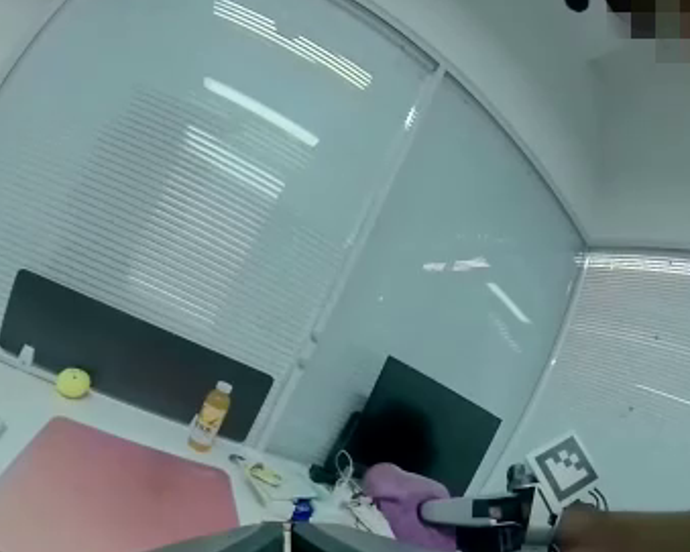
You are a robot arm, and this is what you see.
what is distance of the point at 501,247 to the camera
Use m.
around 1.327 m
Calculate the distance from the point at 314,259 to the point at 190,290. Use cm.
around 37.5 cm
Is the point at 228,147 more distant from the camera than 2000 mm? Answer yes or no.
no
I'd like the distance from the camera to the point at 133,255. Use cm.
around 72.6 cm
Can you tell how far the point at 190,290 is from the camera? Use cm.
around 78.5 cm
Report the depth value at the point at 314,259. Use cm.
around 95.2 cm
